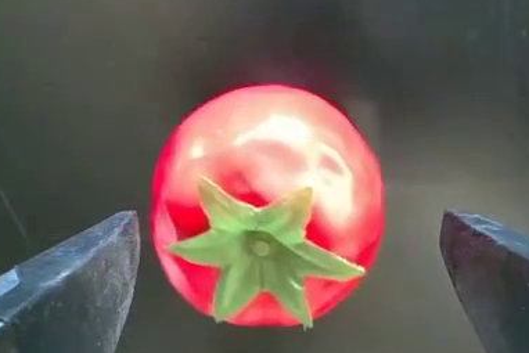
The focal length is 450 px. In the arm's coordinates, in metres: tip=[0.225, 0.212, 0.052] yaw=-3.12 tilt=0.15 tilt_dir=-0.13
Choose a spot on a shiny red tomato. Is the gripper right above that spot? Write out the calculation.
Shiny red tomato: pixel (269, 204)
Spot straight below the gripper: (297, 230)
Gap right in the image: about -0.007 m
Gap up in the image: about 0.006 m
Image right, in the arm's axes = (cos(yaw), sin(yaw)) = (cos(-3.12), sin(-3.12)) = (-1.000, -0.022)
Image up, in the arm's axes = (-sin(yaw), cos(yaw)) = (0.022, -1.000)
Move = gap right * image right + gap up * image up = -0.007 * (-1.000, -0.022) + 0.006 * (0.022, -1.000) = (0.007, -0.006) m
New position = tip + move = (0.225, 0.212) + (0.007, -0.006) = (0.232, 0.206) m
Length of the move = sqrt(0.007^2 + (-0.006)^2) = 0.009 m
Lined up (within 0.02 m)? 0.009 < 0.02, so yes
